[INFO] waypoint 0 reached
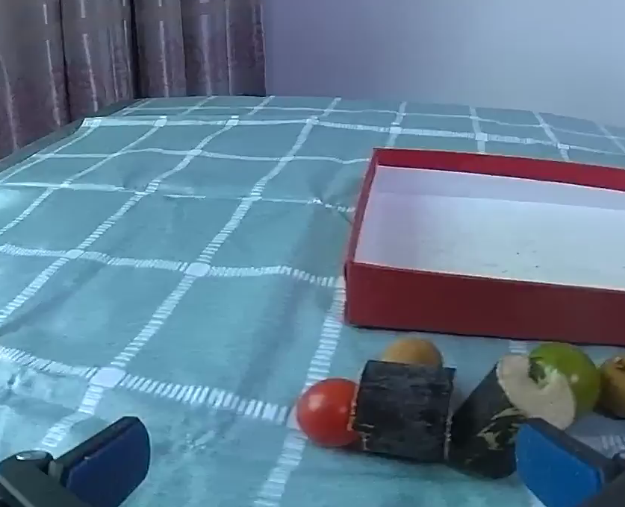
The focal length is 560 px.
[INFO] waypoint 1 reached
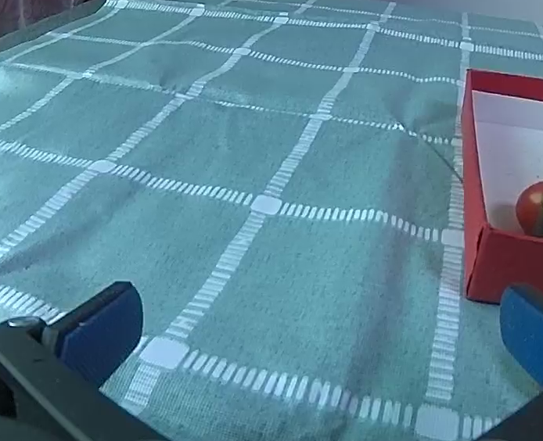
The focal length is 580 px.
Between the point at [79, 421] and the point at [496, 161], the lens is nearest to the point at [79, 421].
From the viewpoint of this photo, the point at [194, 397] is 17.5 cm away.
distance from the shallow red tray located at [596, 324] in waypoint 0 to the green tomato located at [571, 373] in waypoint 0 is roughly 6.0 cm
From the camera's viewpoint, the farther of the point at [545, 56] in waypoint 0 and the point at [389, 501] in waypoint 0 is the point at [545, 56] in waypoint 0.
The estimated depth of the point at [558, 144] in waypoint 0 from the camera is 56.2 cm.
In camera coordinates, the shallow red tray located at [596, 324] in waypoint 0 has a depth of 24.0 cm.
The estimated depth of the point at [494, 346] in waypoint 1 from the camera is 19.6 cm.
